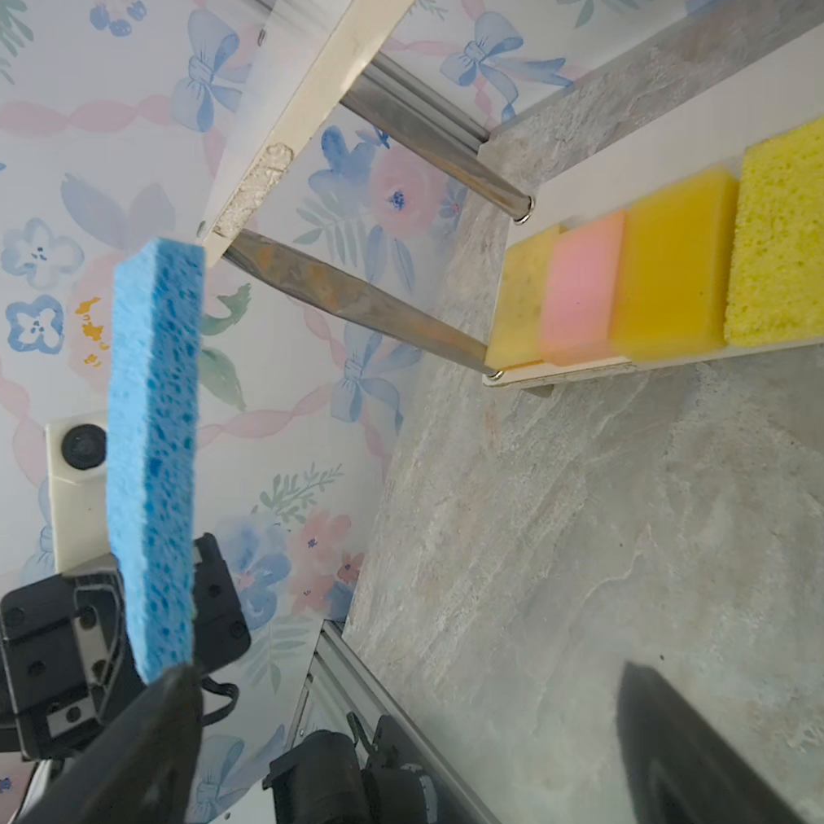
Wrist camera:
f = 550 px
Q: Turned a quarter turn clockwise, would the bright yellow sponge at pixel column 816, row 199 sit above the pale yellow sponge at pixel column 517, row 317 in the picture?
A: no
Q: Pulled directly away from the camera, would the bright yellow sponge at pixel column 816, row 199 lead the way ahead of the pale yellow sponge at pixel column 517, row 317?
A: no
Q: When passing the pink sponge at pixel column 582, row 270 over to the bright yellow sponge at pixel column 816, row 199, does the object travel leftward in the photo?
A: no
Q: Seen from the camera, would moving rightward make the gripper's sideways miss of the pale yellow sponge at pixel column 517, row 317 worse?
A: no
